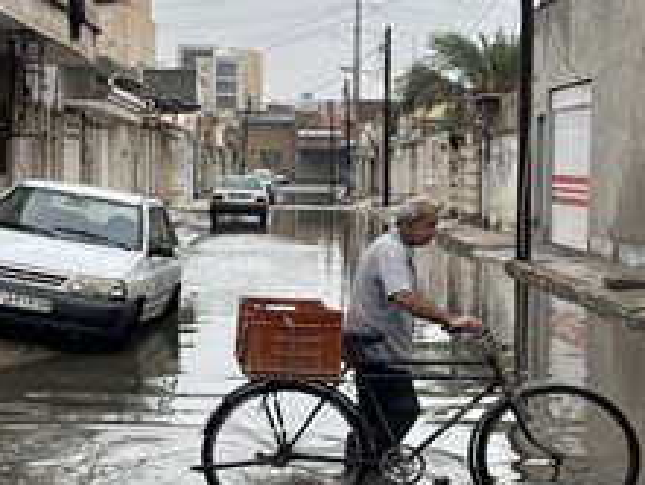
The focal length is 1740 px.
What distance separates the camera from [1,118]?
90.9ft

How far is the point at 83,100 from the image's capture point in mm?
35359

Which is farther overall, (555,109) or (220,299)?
(555,109)

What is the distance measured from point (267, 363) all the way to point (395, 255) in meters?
0.84

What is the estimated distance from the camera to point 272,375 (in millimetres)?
8677

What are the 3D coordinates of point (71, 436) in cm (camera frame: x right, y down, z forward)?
(-152, 118, 1058)

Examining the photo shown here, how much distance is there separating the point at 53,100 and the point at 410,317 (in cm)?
2448

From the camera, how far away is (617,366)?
1568 centimetres

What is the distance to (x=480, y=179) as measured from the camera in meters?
50.5

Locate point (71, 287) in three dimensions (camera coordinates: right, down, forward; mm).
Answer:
(-2209, 400, 15391)

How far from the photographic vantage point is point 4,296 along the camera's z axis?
1538cm

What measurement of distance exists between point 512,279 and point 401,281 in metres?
20.2

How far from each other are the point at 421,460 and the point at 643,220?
20.2 metres

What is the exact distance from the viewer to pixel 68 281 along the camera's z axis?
50.6 feet

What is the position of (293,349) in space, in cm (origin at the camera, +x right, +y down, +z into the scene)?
(-15, 53, 871)

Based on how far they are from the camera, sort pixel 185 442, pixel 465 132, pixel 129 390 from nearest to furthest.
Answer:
pixel 185 442 < pixel 129 390 < pixel 465 132

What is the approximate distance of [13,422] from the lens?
11.1m

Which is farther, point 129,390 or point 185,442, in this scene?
point 129,390

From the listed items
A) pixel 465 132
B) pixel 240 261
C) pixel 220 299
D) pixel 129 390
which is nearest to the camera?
pixel 129 390

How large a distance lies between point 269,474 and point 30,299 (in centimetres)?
659

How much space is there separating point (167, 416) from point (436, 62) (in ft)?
139

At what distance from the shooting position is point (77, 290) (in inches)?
606

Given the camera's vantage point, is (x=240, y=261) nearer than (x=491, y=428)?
No
